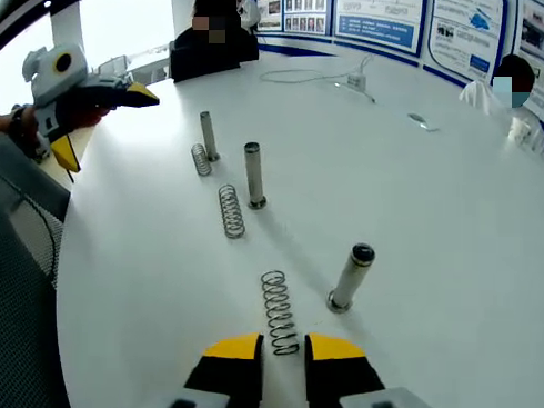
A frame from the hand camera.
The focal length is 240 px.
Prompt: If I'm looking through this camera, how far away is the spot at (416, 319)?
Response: 12.1 centimeters

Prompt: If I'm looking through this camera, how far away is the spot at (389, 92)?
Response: 49.7 centimeters

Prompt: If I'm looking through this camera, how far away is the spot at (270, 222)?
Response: 18.9 centimeters

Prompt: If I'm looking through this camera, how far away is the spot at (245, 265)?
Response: 16.1 centimeters

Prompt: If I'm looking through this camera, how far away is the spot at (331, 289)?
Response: 14.4 centimeters

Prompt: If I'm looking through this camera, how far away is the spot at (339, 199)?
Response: 20.7 centimeters

